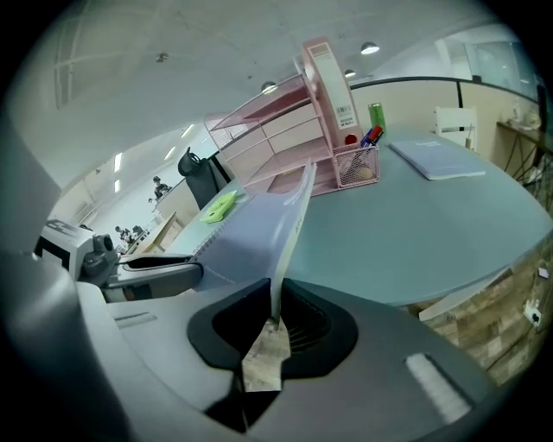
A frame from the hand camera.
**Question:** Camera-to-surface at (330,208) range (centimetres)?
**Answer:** I'd say 25 centimetres.

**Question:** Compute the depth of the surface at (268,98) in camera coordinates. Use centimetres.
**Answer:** The surface at (268,98) sits about 22 centimetres away.

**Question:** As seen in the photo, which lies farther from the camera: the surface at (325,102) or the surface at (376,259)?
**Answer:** The surface at (325,102).

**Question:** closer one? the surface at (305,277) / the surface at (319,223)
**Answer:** The surface at (305,277) is the nearer one.

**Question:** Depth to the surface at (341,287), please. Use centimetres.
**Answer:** Looks like 14 centimetres.

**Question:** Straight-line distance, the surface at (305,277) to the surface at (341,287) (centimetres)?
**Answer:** About 5 centimetres.

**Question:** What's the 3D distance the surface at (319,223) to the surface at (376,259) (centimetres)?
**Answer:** Approximately 12 centimetres.

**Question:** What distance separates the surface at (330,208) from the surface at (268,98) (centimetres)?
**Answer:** About 27 centimetres, straight-line.

